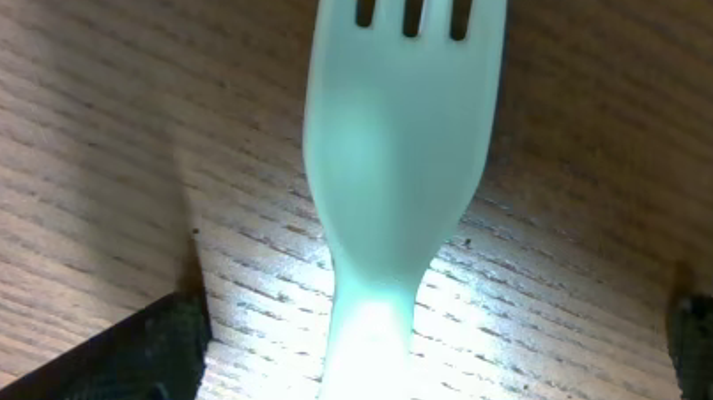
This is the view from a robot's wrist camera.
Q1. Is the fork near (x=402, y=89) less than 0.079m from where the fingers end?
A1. yep

